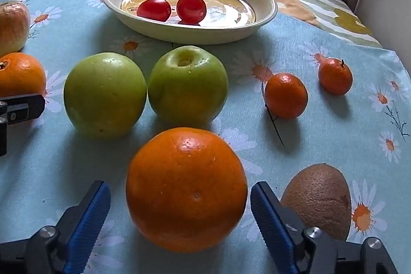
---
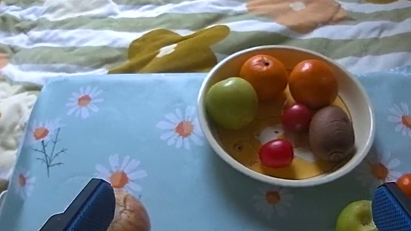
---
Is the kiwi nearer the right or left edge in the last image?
right
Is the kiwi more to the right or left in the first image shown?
right
